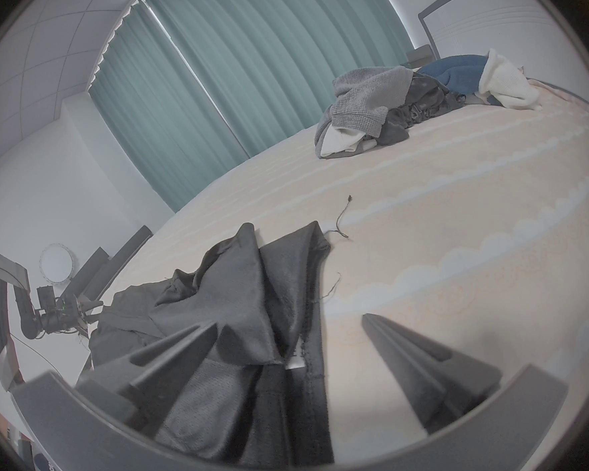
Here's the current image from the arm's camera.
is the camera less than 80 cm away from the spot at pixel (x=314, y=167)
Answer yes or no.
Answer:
Yes.
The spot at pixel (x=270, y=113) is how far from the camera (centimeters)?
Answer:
126.7 cm.
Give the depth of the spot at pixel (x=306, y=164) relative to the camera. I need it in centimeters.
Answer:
34.9 cm.
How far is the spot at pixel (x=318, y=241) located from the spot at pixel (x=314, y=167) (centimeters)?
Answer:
20.8 cm.
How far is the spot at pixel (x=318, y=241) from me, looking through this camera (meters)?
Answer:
0.144 m.
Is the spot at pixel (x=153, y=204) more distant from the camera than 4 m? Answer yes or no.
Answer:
No.
